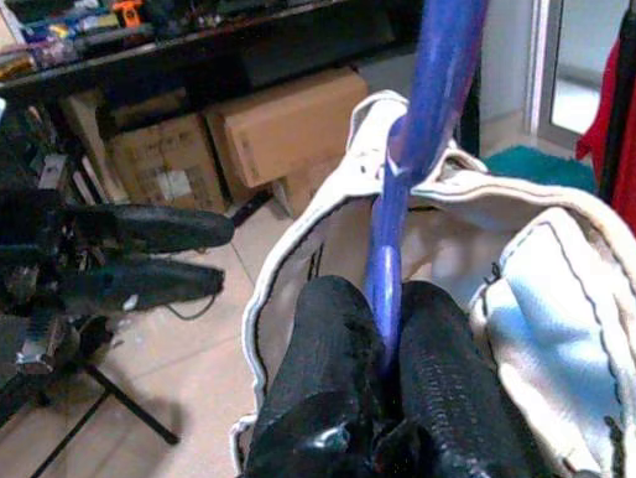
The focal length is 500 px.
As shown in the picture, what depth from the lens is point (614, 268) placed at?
3.03 inches

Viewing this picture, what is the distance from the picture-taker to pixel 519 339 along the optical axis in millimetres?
85

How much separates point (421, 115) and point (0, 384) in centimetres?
84.4

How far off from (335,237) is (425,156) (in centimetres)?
4.4

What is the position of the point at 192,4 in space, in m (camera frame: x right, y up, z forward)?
(-0.300, 0.561, 1.207)

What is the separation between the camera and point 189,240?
25.3 centimetres

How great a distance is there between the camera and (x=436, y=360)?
65 millimetres

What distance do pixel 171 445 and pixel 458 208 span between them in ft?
3.35

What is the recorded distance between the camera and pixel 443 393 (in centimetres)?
6.1

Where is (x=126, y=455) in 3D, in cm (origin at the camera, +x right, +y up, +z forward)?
(-38.1, -43.0, 98.8)

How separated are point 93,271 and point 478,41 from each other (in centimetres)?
19.8

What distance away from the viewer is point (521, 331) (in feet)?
0.28

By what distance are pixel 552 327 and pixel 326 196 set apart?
0.180 ft

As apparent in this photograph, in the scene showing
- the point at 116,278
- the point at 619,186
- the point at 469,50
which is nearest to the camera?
the point at 469,50

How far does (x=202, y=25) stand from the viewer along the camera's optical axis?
1.19m

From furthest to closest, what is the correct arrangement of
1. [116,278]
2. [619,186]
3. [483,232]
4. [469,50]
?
[619,186] > [116,278] > [483,232] > [469,50]

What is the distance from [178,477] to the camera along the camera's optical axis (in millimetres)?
926

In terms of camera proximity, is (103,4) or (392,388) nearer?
(392,388)

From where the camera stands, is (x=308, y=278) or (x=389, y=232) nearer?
(x=389, y=232)

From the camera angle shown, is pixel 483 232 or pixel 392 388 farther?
pixel 483 232

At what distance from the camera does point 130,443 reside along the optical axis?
3.296 ft

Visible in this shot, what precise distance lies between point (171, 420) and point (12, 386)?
1.208 ft

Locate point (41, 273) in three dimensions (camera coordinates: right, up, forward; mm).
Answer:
(-117, -14, 213)
